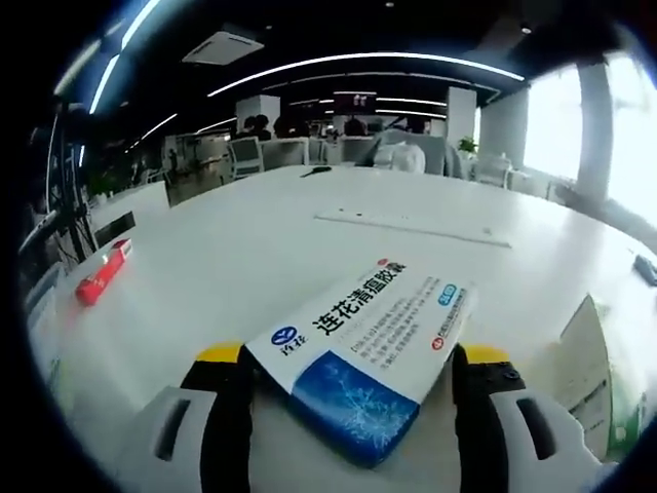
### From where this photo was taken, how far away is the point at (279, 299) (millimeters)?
In camera coordinates, the point at (279, 299) has a depth of 167 millimeters.

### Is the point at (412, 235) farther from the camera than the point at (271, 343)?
Yes

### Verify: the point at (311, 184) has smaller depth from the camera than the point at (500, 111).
Yes

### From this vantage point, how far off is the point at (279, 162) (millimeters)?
From the lens, the point at (279, 162) is about 1714 millimeters away.

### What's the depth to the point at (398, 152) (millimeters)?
From where the picture was taken, the point at (398, 152) is about 1093 millimeters away.

